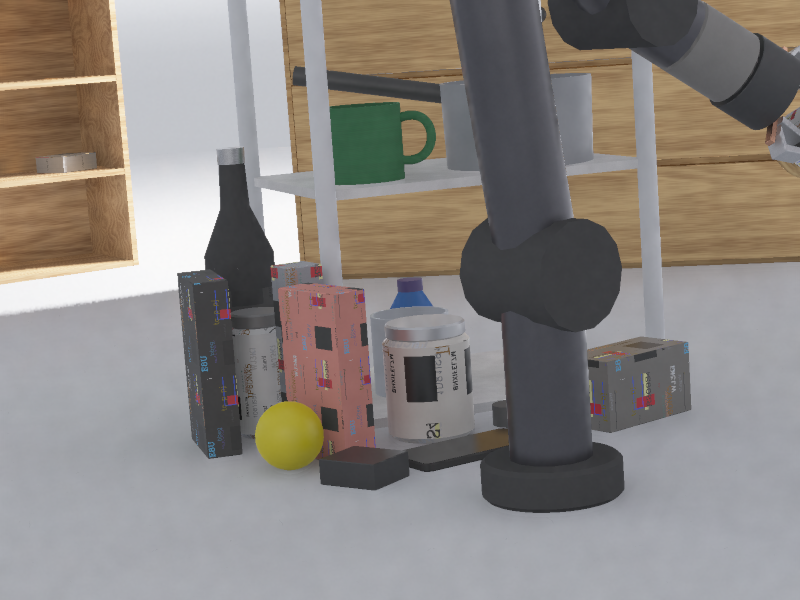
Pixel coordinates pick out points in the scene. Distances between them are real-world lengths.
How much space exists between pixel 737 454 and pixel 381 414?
1.347ft

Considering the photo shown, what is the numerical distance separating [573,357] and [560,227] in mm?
118

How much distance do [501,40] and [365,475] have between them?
1.406 feet

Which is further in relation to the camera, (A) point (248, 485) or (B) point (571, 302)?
(A) point (248, 485)

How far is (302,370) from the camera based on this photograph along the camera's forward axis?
1.784m

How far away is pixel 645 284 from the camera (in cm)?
199.9

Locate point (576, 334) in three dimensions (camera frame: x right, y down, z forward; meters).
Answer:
(0.152, 0.030, 1.551)

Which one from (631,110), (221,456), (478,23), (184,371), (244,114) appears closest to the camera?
(478,23)

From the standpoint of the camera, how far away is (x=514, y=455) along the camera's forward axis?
1.578 metres

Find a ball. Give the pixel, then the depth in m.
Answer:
[289, 435], 1.719 m

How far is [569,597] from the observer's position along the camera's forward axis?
1.315 m

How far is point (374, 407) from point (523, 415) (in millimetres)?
426

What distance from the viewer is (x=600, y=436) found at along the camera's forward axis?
180.1 centimetres

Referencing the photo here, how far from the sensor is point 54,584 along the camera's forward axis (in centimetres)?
143.7

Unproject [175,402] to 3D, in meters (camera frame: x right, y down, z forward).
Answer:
(-0.264, 0.120, 2.118)

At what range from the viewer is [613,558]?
55.15 inches

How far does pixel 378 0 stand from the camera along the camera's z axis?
293.7 centimetres

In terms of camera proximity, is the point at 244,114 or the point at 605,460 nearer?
the point at 605,460
